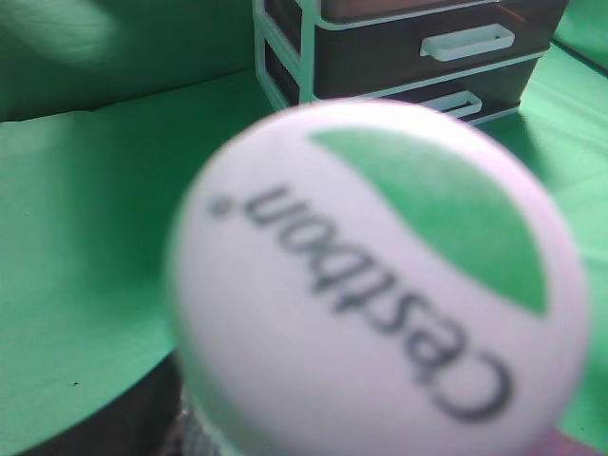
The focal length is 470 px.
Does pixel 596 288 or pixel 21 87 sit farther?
pixel 21 87

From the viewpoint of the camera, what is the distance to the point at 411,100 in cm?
57.6

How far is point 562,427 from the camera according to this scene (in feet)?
1.31

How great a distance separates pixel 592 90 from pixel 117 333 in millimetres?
740

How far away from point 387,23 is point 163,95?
1.182 ft

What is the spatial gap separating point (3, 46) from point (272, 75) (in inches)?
13.23

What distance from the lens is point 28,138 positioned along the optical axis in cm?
61.6

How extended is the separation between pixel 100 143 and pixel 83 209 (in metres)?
0.11

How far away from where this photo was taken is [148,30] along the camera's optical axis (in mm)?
623

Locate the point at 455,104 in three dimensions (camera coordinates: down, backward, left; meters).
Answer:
(-0.137, -0.598, -0.193)

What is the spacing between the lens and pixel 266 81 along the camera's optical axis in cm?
70.4

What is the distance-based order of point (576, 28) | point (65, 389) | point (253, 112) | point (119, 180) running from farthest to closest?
point (576, 28)
point (253, 112)
point (119, 180)
point (65, 389)

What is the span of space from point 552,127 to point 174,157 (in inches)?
20.56

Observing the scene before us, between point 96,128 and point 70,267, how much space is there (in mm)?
225

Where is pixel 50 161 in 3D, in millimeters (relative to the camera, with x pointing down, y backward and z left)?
(-65, -593, 319)

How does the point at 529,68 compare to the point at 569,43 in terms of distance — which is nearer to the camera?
the point at 529,68

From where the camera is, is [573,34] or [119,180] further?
[573,34]

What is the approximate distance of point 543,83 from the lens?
0.73 meters

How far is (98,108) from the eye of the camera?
665 millimetres

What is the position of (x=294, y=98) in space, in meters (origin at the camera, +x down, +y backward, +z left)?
(-0.148, -0.607, 0.013)

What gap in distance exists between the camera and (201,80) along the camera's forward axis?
71.0cm

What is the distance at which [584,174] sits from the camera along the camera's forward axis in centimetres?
60.1

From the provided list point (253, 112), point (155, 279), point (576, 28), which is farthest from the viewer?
point (576, 28)
